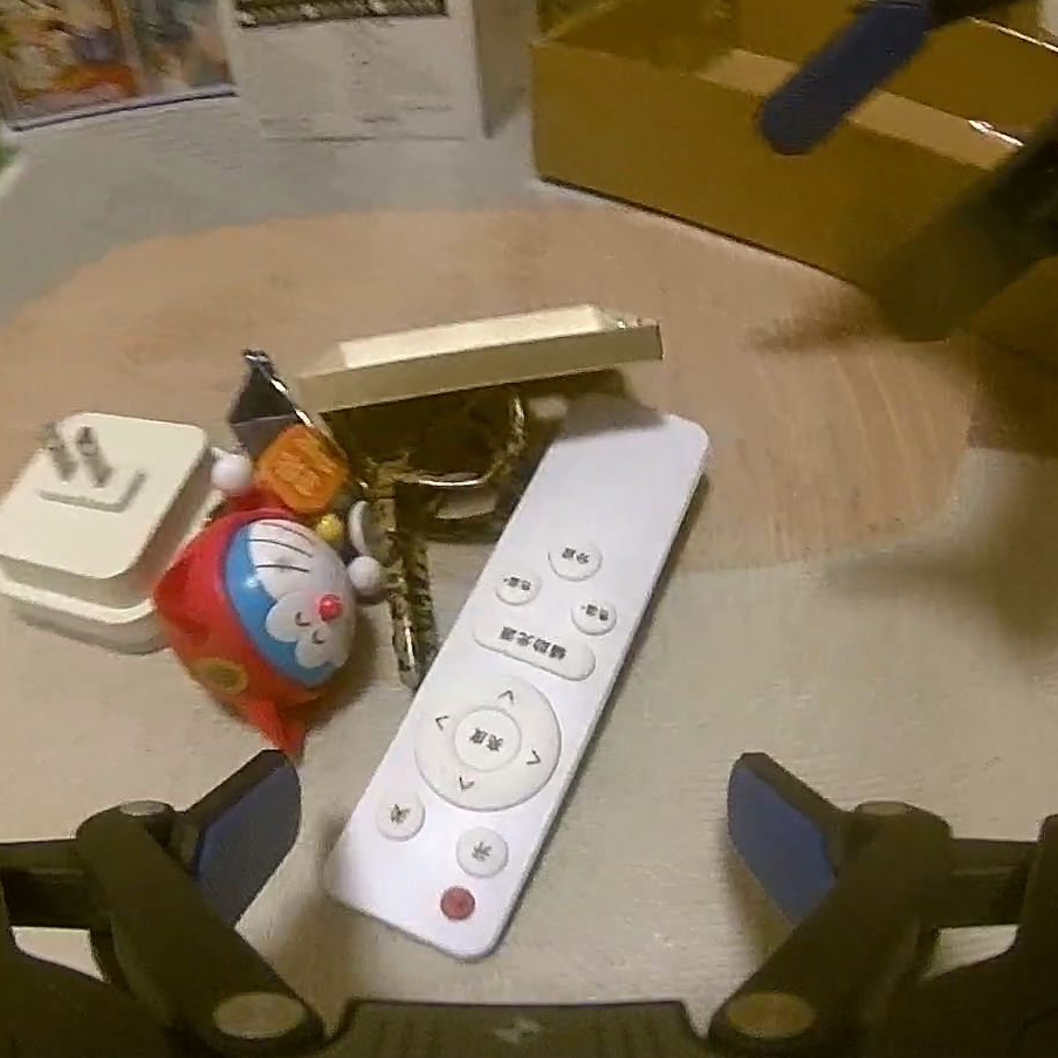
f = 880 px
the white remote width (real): 40 millimetres
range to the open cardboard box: 240 millimetres
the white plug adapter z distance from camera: 206 millimetres
